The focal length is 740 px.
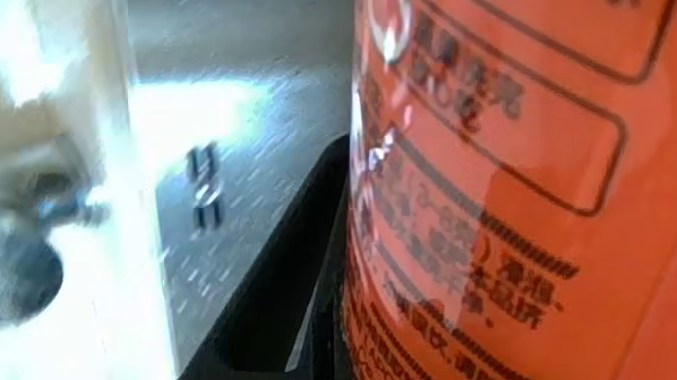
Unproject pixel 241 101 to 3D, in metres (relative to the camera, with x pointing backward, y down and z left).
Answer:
(-0.406, -0.048, 0.050)

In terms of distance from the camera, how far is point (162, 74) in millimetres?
378

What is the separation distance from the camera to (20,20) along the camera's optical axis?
0.418 metres

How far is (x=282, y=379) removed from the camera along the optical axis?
0.272 ft

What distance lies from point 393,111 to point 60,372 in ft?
1.642

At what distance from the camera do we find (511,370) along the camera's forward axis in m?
0.059

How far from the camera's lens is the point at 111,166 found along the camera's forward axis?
1.266 ft

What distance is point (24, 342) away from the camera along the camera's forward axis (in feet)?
1.613

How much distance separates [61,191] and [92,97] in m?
0.047

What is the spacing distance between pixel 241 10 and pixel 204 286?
15.6 centimetres

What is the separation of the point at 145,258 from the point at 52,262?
69 mm

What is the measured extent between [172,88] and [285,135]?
0.071m

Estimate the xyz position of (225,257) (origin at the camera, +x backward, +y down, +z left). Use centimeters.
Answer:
(-43.6, 3.8, 6.2)

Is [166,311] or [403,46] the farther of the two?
[166,311]

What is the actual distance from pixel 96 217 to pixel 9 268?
0.214 ft

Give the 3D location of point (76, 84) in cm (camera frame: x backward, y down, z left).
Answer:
(-37.8, -5.1, 12.4)

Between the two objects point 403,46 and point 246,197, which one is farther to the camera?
point 246,197

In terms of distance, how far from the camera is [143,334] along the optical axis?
1.406 ft

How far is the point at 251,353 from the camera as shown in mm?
88

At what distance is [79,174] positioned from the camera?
0.381 meters
